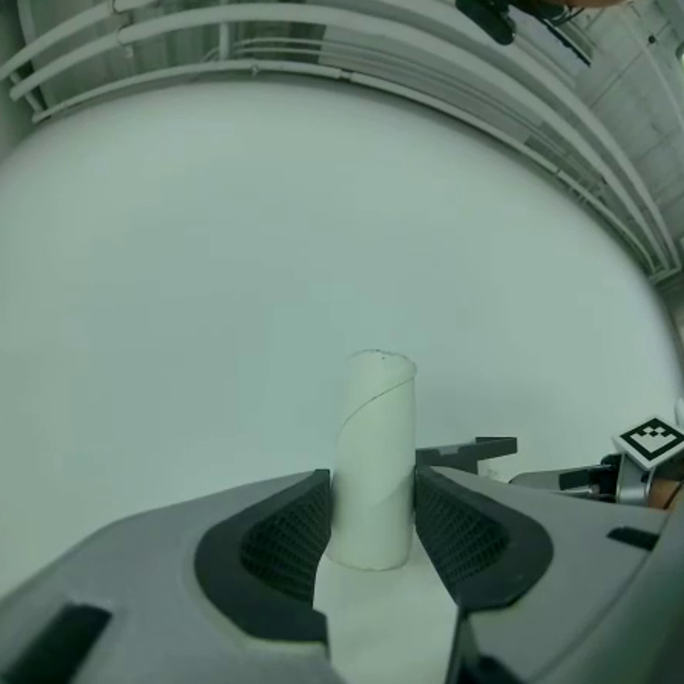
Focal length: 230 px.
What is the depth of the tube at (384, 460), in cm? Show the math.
Real size: about 4.1 cm
Endpoints: (335, 457), (415, 463)
Apparent size = sqrt((415 - 335)^2 + (463 - 457)^2) = 80 px
Distance from the camera = focal length * real size / apparent size = 230 * 4.1 / 80 = 11.8 cm
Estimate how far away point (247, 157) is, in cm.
42.5
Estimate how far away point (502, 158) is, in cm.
92.7
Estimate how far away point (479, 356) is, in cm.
43.1
